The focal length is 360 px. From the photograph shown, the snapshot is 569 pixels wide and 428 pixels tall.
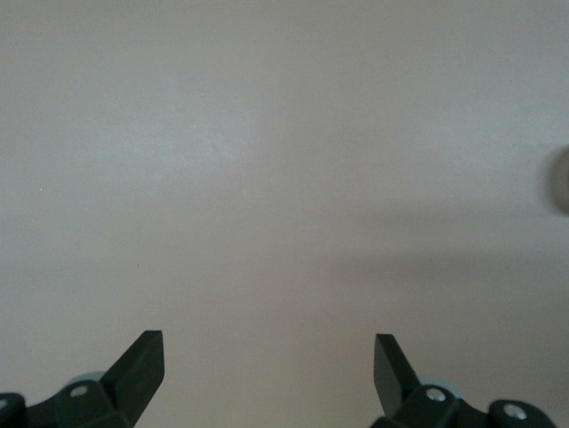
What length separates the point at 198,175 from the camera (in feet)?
1.955

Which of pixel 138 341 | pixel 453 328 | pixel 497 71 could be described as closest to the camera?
pixel 138 341

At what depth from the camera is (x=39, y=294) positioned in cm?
62.7

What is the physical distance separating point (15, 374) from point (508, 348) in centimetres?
86.7

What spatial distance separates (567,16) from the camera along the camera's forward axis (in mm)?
550

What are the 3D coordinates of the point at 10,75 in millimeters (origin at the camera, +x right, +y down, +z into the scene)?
(-445, -224, 592)

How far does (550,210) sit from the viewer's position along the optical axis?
57.9cm

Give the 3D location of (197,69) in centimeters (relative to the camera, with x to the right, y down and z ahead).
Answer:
(-13.9, -23.2, 58.0)

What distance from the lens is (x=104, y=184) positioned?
604 mm

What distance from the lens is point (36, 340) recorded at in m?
0.635

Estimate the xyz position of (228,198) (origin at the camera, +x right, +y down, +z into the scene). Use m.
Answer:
(-0.092, -0.026, 0.597)

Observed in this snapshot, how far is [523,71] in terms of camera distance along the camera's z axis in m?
0.560

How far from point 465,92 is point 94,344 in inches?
29.86

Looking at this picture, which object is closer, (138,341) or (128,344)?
(138,341)

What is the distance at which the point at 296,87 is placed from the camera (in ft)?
1.892

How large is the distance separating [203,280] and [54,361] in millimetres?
310

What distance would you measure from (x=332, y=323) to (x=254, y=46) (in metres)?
0.472

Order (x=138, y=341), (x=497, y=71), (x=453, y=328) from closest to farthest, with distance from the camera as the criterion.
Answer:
(x=138, y=341) → (x=497, y=71) → (x=453, y=328)

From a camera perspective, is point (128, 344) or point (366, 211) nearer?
point (366, 211)

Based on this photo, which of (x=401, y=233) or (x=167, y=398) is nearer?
(x=401, y=233)

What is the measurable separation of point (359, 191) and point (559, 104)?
347mm

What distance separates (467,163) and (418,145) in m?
0.086

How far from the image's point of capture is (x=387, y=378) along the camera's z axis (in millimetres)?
127
